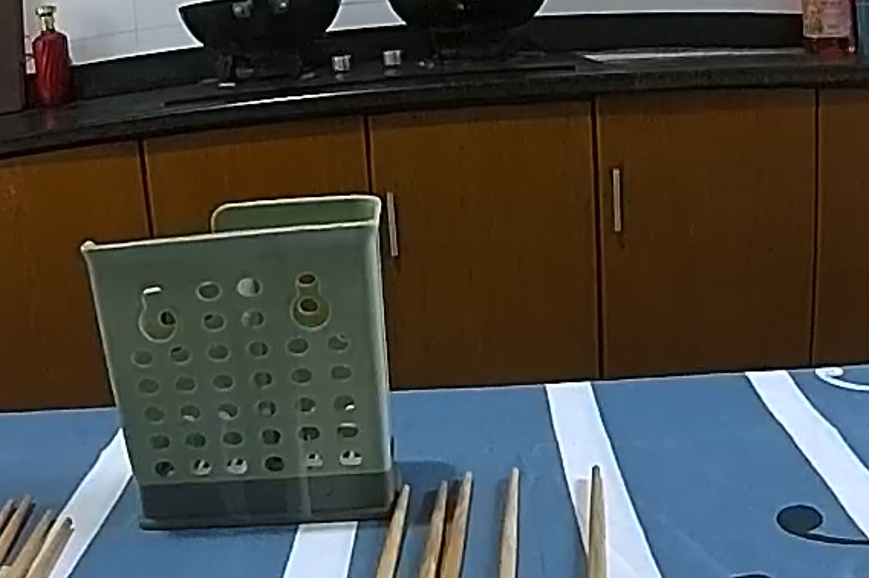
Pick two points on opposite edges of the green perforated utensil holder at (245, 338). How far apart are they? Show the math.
Real size ≈ 12.9 cm
Edge pixels: (109, 372), (386, 354)
Size in pixels = √((386 - 109)² + (372 - 354)²) = 278 px
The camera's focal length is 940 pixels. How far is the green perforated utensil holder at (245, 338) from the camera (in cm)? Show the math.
Distance = focal length × real size / size in pixels = 940 × 12.9 / 278 = 43.6 cm
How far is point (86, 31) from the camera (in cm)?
193.7
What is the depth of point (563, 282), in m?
1.615
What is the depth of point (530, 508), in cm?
44.4
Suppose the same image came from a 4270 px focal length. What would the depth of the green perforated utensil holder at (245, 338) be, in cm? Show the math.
Distance = focal length × real size / size in pixels = 4270 × 12.9 / 278 = 198.1 cm
